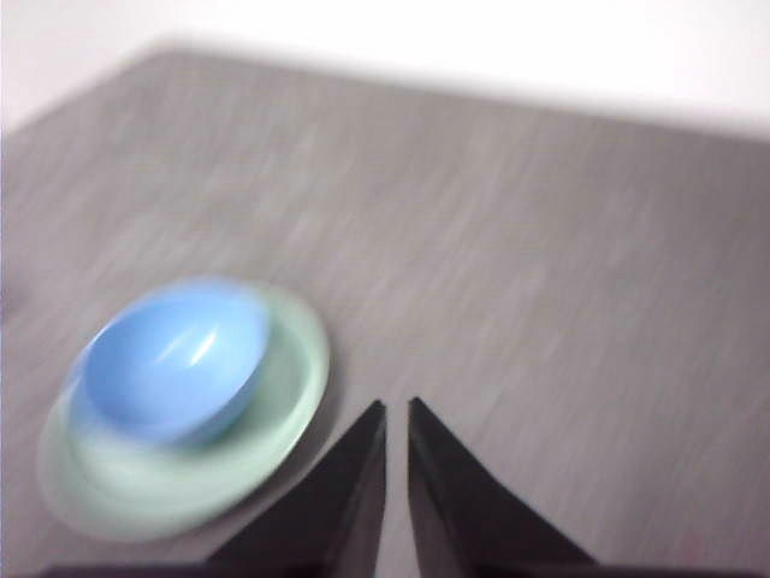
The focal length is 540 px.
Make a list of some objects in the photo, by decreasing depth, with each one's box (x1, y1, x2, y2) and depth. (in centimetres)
blue bowl: [72, 279, 270, 444]; 44.7 cm
green plate: [37, 285, 330, 541]; 39.1 cm

